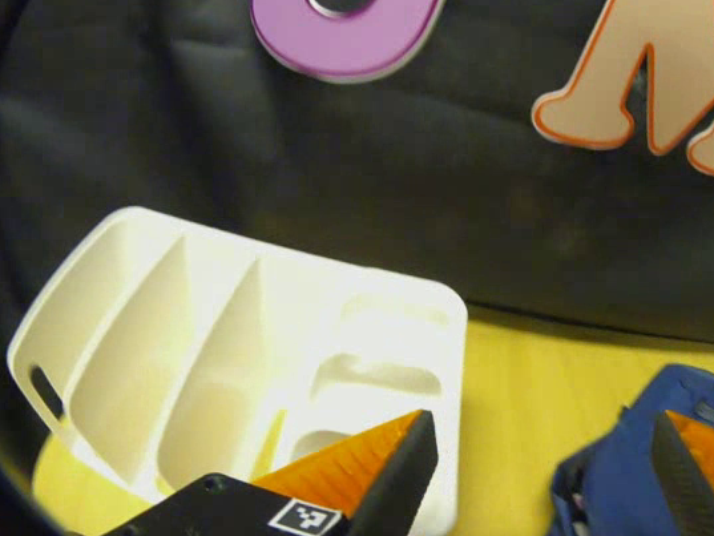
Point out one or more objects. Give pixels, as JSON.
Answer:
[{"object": "schoolbag", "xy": [620, 508]}]

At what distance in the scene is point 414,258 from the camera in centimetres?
55.2

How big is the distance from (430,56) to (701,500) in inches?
17.32

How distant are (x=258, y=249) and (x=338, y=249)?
8.73 inches

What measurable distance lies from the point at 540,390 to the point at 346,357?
31.5 centimetres

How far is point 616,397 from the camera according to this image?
469 mm

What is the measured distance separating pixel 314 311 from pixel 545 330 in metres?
0.374

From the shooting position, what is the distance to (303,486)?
10.2cm

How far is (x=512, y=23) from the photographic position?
33.1cm

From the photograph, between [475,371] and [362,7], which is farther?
[475,371]

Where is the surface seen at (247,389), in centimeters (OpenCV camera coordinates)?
(-12.2, 13.5, 41.6)

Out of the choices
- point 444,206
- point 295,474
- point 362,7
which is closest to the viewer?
point 295,474

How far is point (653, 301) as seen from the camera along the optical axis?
49.0 centimetres

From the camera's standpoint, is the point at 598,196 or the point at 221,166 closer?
the point at 598,196

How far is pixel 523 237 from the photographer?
1.587 feet

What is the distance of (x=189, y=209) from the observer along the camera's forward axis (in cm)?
62.9

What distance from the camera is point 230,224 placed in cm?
61.9

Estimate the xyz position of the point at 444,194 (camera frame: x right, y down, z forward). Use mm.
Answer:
(99, -95, 476)
